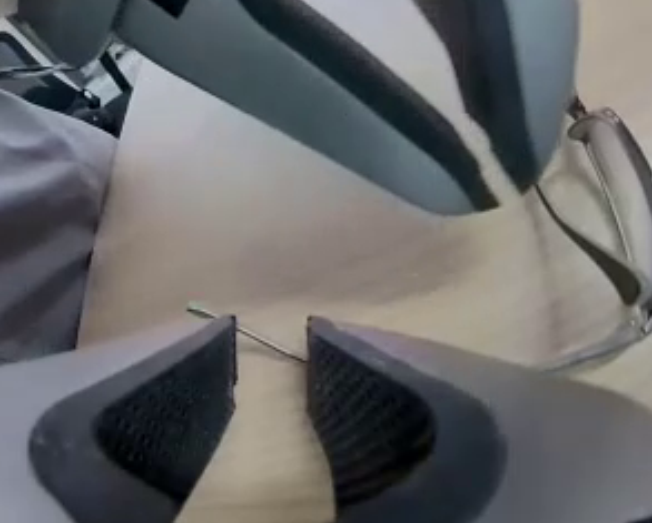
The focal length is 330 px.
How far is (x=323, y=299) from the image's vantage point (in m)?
0.17

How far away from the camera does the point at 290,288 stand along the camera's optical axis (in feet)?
0.59

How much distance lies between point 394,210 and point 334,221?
33 mm

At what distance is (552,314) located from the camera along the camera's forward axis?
0.424 ft

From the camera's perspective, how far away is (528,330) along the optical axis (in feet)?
0.43

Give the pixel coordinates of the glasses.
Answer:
(630, 248)

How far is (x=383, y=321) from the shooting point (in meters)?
0.16

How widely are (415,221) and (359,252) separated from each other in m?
0.03

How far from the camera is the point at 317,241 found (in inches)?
7.24

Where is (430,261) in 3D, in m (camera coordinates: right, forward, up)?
(0.048, 0.158, -0.001)

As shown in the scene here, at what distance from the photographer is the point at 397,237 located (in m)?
0.17

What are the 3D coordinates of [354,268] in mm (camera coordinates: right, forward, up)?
(14, 171, -3)

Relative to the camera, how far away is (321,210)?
0.617ft

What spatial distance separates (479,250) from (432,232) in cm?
2.3
